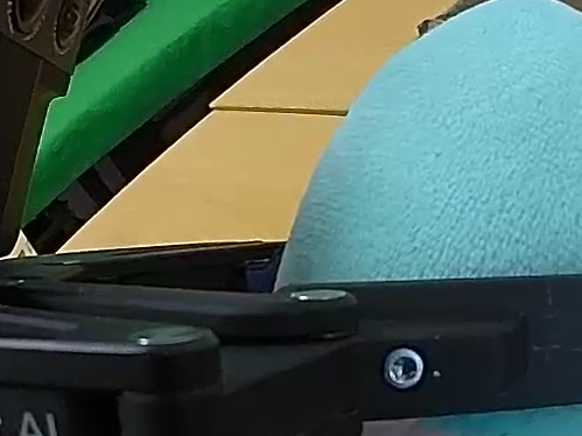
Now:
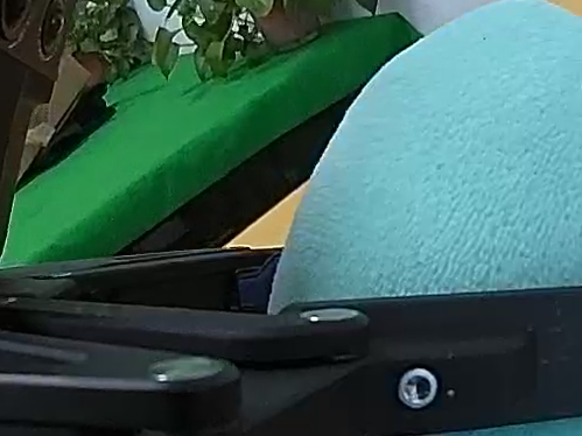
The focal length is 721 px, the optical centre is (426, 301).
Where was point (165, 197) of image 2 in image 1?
[200, 59]
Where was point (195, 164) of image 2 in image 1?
[229, 26]
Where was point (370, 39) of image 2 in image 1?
out of view
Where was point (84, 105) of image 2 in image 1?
out of view
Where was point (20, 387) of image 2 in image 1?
on the gripper
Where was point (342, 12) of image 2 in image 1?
out of view
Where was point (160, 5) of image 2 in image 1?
out of view
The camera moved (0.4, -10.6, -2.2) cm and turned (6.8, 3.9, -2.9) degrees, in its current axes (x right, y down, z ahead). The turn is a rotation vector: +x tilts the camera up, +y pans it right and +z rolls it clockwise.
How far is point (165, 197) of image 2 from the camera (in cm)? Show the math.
Same point in image 1: (200, 59)
Lens distortion: too large to triangulate
Depth ≈ 105.2 cm
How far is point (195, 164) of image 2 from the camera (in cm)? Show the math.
Same point in image 1: (229, 26)
Lens distortion: too large to triangulate
Depth ≈ 108.4 cm
